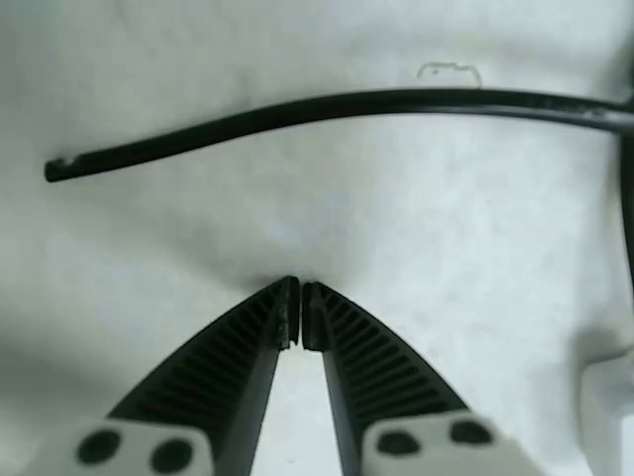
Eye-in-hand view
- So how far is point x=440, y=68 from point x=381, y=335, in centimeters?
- 5.8 cm
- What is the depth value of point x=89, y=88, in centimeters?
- 10.0 cm
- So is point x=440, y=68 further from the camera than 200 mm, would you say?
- no
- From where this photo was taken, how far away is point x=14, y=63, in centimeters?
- 9.9 cm
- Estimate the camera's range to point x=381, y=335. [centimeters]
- 10.0 cm
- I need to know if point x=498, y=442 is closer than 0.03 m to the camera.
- no
